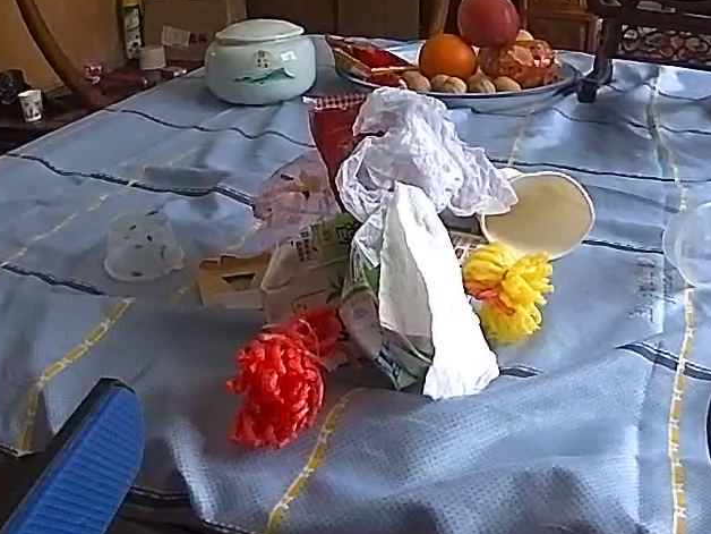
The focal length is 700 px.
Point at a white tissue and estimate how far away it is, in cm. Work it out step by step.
Pixel: (422, 297)
Opposite edges: (385, 201), (459, 396)
Apparent span = √((459 - 385)² + (396 - 201)²) = 209 px
Physical span ≈ 9.4 cm
Distance = focal length × physical span / apparent span = 700 × 9.4 / 209 = 31.5 cm
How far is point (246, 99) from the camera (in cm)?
79.2
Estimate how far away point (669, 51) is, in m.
0.848
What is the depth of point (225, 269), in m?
0.438
